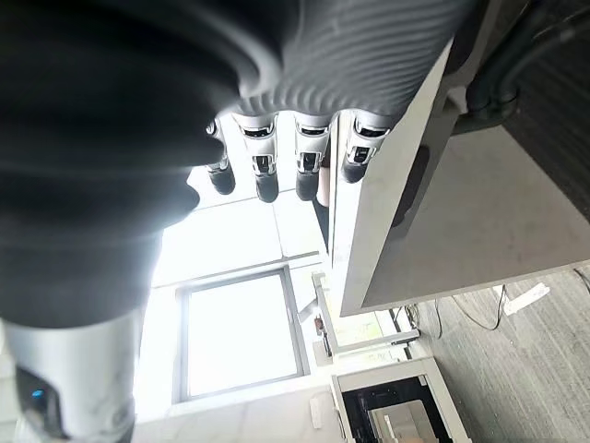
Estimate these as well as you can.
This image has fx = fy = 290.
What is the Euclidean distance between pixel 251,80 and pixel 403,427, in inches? 73 inches or so.
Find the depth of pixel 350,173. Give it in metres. About 0.15 metres.
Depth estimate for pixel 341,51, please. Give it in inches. About 3 inches from the camera.
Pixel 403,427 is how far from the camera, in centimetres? About 148 centimetres.
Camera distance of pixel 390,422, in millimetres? Pixel 390,422 sits about 1503 millimetres away.
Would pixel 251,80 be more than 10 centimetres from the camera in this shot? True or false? false
